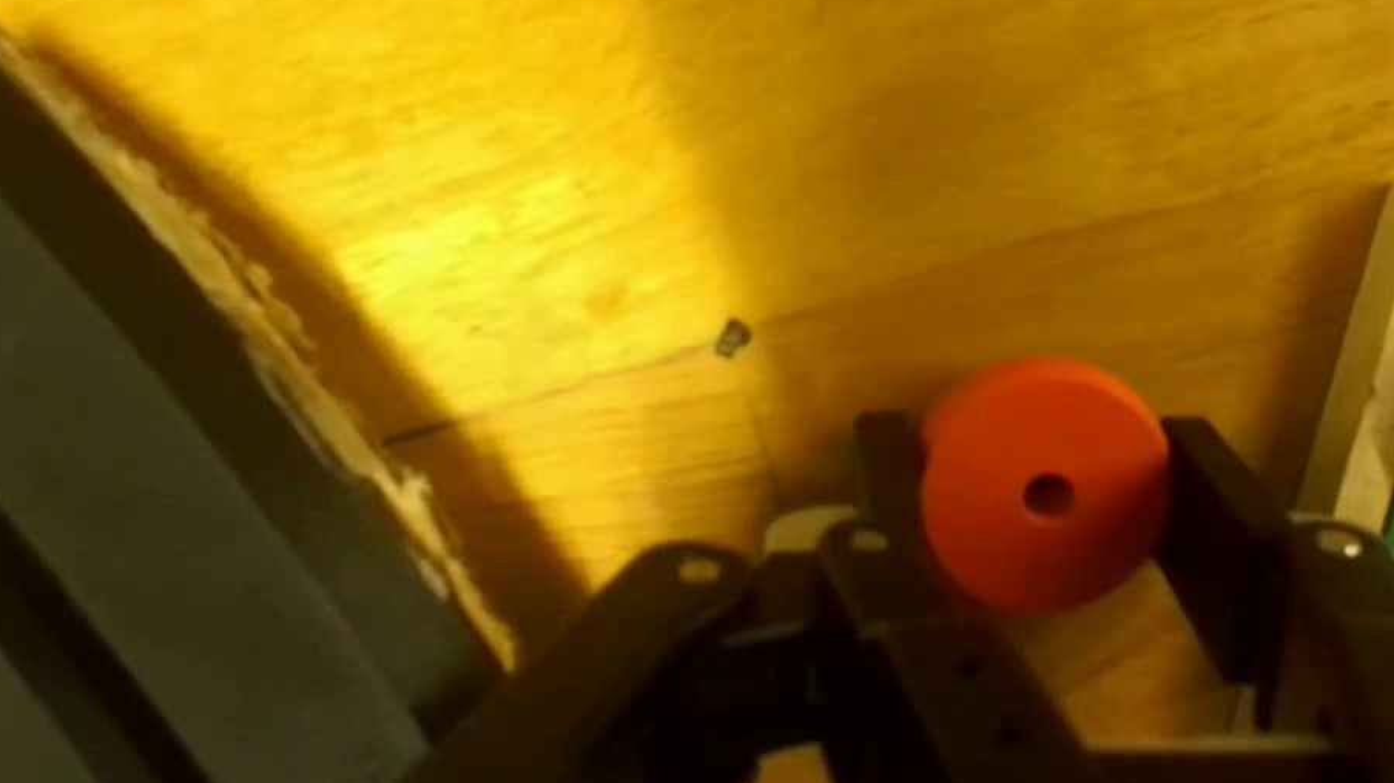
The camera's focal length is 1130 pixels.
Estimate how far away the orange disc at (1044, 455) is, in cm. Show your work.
Physical span ~ 3.6 cm
Opposite edges: (1044, 359), (1044, 611)
Span in pixels = 611 - 359 = 252 px
Distance = focal length * physical span / span in pixels = 1130 * 3.6 / 252 = 16.1 cm
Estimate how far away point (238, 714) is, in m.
0.127
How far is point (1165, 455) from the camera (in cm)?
15.7
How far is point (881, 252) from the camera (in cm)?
17.0
